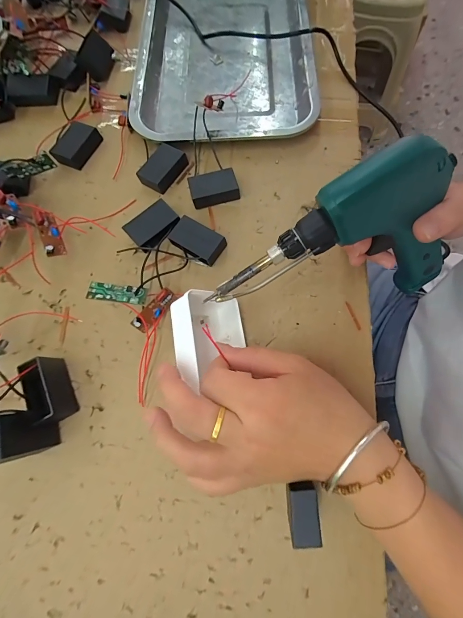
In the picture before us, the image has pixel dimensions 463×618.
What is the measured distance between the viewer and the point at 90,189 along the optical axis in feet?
1.06

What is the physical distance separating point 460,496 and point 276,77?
48.4 cm

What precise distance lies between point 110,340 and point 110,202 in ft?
0.48

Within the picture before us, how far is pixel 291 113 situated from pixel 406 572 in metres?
0.42

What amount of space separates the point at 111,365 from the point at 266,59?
0.40 meters

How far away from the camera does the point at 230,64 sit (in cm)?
34.3

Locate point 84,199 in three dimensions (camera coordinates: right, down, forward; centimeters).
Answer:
(-15.2, -11.9, 31.8)

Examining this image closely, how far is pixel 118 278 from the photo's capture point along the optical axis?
0.29m

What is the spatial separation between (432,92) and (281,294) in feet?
5.92

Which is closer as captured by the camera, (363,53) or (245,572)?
(245,572)

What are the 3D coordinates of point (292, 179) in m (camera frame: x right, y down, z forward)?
(0.067, -0.142, 0.296)

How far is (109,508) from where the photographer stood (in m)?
0.25

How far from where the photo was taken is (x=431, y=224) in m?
0.18

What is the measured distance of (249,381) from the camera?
184 mm

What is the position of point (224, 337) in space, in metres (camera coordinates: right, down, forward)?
(-0.004, 0.021, 0.254)

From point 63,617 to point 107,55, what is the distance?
1.789 ft

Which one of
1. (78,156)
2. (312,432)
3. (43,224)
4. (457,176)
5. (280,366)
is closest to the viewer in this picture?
(312,432)

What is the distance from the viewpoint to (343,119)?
306mm

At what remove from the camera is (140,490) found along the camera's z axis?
24.8 centimetres

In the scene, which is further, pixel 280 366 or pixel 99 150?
pixel 99 150

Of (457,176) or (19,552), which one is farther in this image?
(457,176)

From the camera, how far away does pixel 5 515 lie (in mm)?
256

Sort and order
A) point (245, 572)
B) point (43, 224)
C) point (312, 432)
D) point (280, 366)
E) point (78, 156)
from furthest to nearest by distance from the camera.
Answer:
point (78, 156) > point (43, 224) > point (245, 572) > point (280, 366) > point (312, 432)
